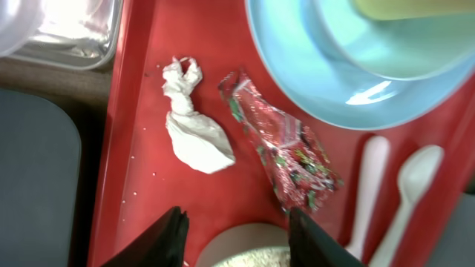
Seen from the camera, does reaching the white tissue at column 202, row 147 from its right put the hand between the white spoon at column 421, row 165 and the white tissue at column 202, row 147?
yes

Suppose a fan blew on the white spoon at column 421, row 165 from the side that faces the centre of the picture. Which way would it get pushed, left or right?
right

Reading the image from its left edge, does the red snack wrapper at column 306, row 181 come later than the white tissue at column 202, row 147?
yes

